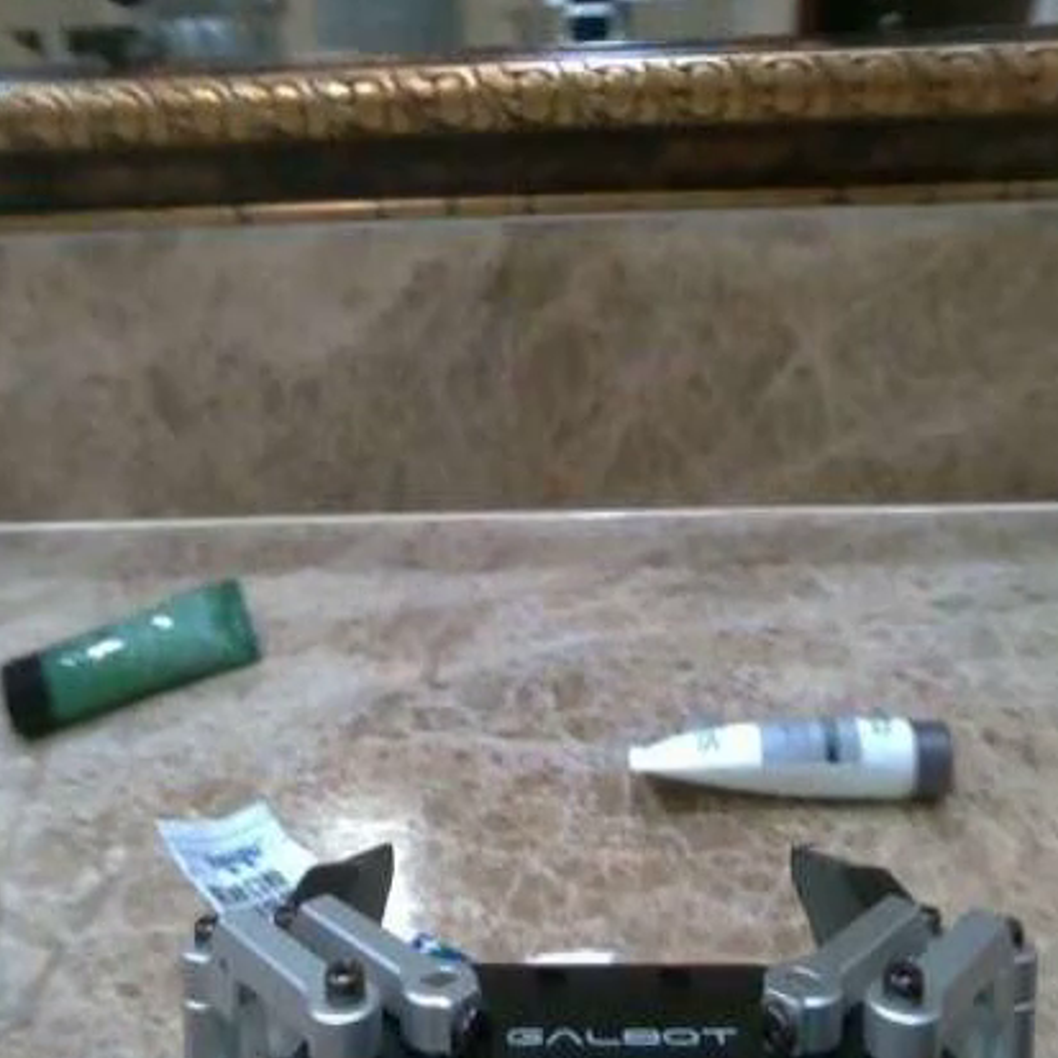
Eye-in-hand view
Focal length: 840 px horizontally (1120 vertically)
true length of the small white stick at pixel 795,756 (cm): 11.5
the small white stick at pixel 795,756 compared to the dark green block at pixel 137,654, nearer: small white stick
the marble backsplash at pixel 546,354 to the small white stick at pixel 795,756 straight line (cm): 21.7
